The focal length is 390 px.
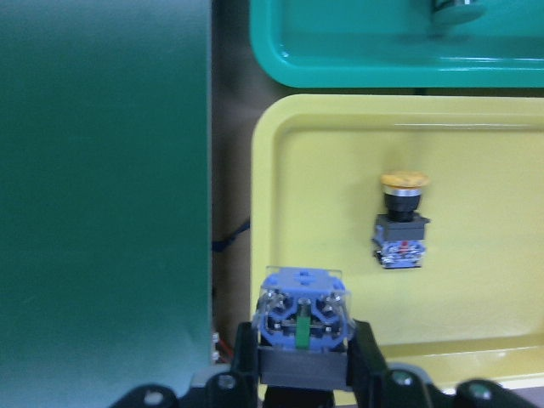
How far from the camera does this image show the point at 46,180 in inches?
9.20

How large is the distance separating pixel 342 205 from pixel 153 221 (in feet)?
0.523

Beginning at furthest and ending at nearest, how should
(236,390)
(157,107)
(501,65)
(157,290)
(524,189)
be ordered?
(524,189) → (501,65) → (157,290) → (157,107) → (236,390)

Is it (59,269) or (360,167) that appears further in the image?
(360,167)

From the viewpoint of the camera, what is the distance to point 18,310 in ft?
0.813

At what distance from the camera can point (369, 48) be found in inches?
12.07

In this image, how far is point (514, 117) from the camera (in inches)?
12.22

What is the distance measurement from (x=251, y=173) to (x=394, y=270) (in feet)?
0.511

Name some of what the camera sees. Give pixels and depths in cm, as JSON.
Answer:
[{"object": "yellow-capped button", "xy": [403, 204], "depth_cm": 30.9}]

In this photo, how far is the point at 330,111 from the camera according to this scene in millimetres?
287

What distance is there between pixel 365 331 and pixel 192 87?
0.546 feet

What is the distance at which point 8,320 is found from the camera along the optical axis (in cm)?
24.9

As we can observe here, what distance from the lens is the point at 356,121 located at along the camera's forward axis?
310 millimetres

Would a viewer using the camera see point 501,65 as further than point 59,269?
Yes

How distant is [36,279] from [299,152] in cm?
20.5

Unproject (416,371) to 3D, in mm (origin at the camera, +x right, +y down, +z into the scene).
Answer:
(42, 52, 120)

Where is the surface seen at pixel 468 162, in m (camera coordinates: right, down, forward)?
(0.165, -0.033, 0.338)

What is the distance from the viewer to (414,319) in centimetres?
36.6
